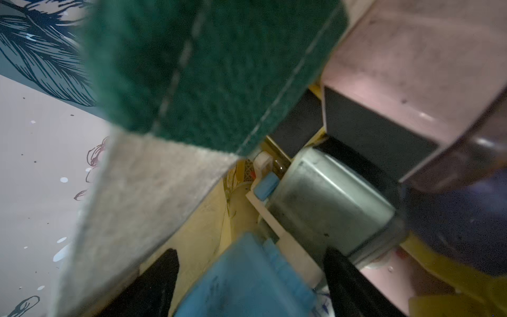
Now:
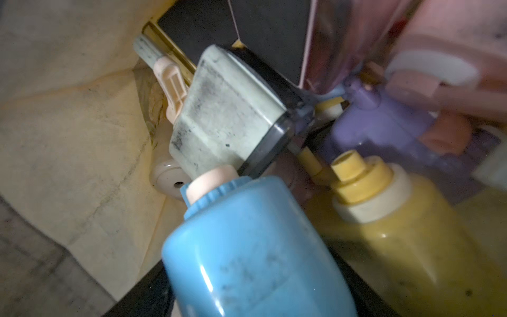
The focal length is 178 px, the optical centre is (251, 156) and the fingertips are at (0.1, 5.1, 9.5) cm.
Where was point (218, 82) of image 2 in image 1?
[317, 180]
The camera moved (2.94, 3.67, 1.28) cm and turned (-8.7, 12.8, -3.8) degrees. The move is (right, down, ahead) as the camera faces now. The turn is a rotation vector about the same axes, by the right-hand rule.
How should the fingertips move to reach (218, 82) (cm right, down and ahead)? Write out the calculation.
Same point in image 1: (317, 180)
Lens distortion: small, but non-square pixels can throw off triangulation
Estimated depth ≈ 8.3 cm
Right of the camera ≈ -1.6 cm
Down from the camera ≈ -3.2 cm
Offset = (right, down, depth) - fingertips = (-1.6, -3.2, 8.3) - (0.1, 5.1, 9.5) = (-1.7, -8.3, -1.2) cm
Between the fingers? no
